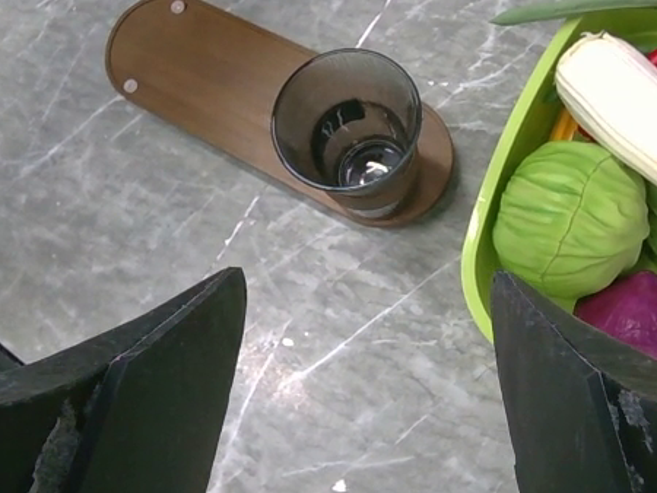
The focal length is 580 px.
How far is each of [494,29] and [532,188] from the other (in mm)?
183

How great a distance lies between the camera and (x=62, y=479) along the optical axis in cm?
7.2

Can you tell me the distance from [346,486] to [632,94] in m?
0.32

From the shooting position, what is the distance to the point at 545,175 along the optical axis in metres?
0.31

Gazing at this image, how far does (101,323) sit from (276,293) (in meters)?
0.15

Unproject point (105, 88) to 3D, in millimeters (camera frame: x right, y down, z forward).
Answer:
(-193, -138, 510)

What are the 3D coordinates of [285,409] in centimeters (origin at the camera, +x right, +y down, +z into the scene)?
(-3.0, 11.8, 42.9)

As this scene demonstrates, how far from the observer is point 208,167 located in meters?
0.47

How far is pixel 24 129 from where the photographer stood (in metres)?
0.52

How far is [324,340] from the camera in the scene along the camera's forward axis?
430 millimetres

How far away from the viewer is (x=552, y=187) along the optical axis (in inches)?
12.09

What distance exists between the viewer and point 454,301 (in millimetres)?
410

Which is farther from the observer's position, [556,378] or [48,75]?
[48,75]

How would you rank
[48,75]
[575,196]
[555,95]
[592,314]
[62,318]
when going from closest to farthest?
1. [575,196]
2. [592,314]
3. [555,95]
4. [62,318]
5. [48,75]

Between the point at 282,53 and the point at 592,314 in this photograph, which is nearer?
the point at 592,314

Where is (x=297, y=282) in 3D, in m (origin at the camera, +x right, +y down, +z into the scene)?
(-0.023, 0.027, 0.441)

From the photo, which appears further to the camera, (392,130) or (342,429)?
(342,429)

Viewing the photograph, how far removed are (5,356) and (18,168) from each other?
0.16 meters

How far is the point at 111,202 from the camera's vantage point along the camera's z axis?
1.611 feet

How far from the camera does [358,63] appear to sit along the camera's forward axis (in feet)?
1.04

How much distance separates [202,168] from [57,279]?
0.15 m

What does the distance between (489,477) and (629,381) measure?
349 millimetres

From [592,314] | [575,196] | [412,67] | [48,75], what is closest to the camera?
[575,196]
